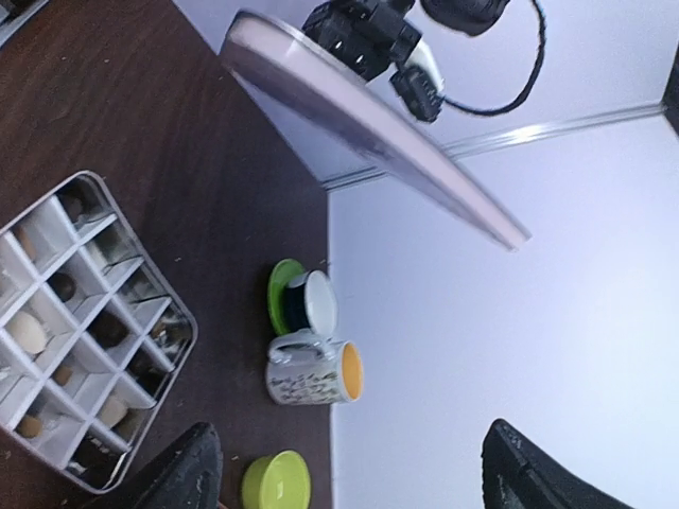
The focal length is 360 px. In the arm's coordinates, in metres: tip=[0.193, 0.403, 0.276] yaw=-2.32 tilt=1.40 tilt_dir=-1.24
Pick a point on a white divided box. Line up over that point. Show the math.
White divided box: at (98, 333)
Going straight down, the gripper lands at: (16, 408)
Error right in the image ≈ 0.037 m
Error up in the image ≈ 0.078 m
Image right, in the arm's axes = (cos(yaw), sin(yaw)) = (cos(-2.32), sin(-2.32)) = (-0.681, -0.732)
Image up, in the arm's axes = (-sin(yaw), cos(yaw)) = (0.732, -0.681)
Move = error right * image right + error up * image up = 0.037 * (-0.681, -0.732) + 0.078 * (0.732, -0.681) = (0.032, -0.080) m
Target = tip + move = (0.193, 0.403) + (0.032, -0.080) = (0.225, 0.323) m
Distance to move = sqrt(0.032^2 + (-0.080)^2) = 0.086 m
Lined up already (within 0.02 m)? 0.086 >= 0.02, so no
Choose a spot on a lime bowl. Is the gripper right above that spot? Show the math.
Lime bowl: at (277, 481)
Going straight down, the gripper lands at: (16, 408)
Error right in the image ≈ 0.350 m
Error up in the image ≈ -0.013 m
Image right, in the arm's axes = (cos(yaw), sin(yaw)) = (cos(-2.32), sin(-2.32)) = (-0.681, -0.732)
Image up, in the arm's axes = (-sin(yaw), cos(yaw)) = (0.732, -0.681)
Move = error right * image right + error up * image up = 0.350 * (-0.681, -0.732) + (-0.013) * (0.732, -0.681) = (-0.248, -0.247) m
Target = tip + move = (0.193, 0.403) + (-0.248, -0.247) = (-0.055, 0.156) m
Distance to move = sqrt((-0.248)^2 + (-0.247)^2) = 0.350 m
Lined up (within 0.02 m)? 0.350 >= 0.02, so no
